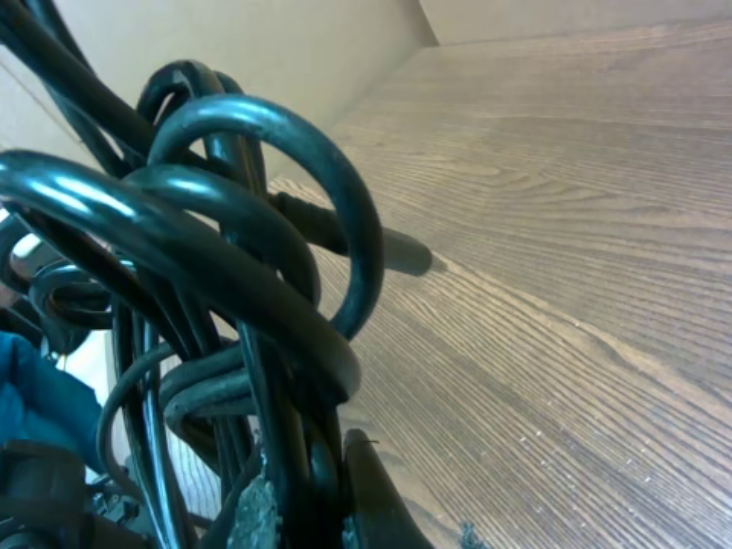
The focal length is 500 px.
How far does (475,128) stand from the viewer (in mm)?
638

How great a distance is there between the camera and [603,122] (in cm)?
51.2

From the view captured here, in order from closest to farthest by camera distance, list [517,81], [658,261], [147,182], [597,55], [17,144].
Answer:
1. [147,182]
2. [658,261]
3. [597,55]
4. [517,81]
5. [17,144]

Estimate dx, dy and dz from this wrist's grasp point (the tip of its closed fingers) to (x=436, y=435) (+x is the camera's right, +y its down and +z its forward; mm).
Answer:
(58, 83, 272)

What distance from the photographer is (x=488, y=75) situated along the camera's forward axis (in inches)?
28.46

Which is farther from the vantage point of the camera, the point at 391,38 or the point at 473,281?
the point at 391,38

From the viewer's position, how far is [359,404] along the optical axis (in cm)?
42.6

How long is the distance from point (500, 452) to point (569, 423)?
0.155 ft

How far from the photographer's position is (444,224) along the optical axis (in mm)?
536

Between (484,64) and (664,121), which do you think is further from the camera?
(484,64)

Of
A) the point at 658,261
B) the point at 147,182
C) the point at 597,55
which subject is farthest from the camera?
the point at 597,55

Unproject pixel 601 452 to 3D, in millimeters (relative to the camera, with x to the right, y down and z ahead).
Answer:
(139, 105, 303)

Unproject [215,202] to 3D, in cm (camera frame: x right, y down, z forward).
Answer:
(-2.2, -1.0, 7.0)

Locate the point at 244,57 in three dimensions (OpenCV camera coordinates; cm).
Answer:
(-21.2, -37.9, 84.6)

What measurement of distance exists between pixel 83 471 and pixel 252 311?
37.3cm

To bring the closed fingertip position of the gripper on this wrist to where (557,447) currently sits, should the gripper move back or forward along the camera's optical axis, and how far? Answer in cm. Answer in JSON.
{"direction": "forward", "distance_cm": 22.3}

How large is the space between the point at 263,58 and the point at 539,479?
80.2 cm

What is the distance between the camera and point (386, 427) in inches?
15.55

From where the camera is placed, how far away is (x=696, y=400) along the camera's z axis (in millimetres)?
297

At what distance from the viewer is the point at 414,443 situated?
1.223 feet

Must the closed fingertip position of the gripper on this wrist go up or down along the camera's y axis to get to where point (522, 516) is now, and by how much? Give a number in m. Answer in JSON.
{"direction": "down", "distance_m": 0.109}

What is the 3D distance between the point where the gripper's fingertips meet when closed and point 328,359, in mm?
29

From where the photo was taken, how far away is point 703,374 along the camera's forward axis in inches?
11.96

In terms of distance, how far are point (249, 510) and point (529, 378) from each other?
328 millimetres

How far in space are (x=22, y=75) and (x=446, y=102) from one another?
0.629 m

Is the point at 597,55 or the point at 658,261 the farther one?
the point at 597,55

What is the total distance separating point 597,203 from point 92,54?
74.3 centimetres
